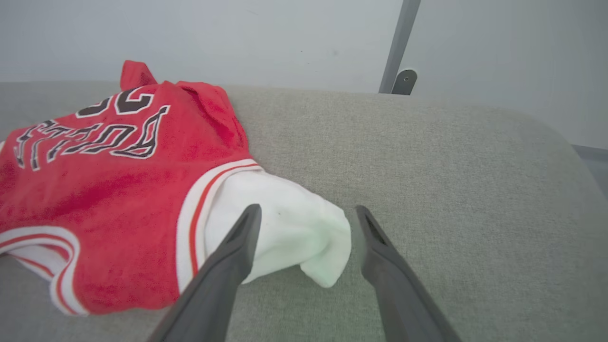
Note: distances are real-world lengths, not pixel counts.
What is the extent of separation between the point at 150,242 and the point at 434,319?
158 mm

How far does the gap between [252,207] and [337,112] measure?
22.1cm

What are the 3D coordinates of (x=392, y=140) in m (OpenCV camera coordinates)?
(0.101, -0.033, 0.264)

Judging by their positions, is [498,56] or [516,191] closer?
[516,191]

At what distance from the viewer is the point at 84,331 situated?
15.8 cm

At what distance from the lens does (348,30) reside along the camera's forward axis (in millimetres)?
429

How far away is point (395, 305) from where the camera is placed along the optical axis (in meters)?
0.068

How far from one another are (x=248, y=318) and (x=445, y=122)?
0.976ft

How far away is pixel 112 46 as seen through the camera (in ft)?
1.588

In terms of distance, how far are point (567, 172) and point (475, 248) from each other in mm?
170

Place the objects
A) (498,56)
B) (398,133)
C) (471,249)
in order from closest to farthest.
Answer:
1. (471,249)
2. (398,133)
3. (498,56)

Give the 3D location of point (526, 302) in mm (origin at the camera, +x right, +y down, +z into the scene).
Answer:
(172, 101, 171)

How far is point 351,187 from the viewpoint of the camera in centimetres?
22.5

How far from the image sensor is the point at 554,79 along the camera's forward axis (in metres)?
0.480

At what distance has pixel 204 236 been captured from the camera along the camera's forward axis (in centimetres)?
14.7

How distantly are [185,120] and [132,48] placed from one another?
1.383 feet

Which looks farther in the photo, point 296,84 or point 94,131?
point 296,84

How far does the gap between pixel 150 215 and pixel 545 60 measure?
0.712 m

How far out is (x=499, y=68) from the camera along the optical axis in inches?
19.12

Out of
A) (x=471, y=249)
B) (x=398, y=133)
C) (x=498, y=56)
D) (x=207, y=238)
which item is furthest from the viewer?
(x=498, y=56)

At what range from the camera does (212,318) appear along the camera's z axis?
0.202 feet

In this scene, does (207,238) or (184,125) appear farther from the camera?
(184,125)

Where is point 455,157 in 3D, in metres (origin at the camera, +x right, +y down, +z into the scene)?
(0.164, -0.013, 0.250)
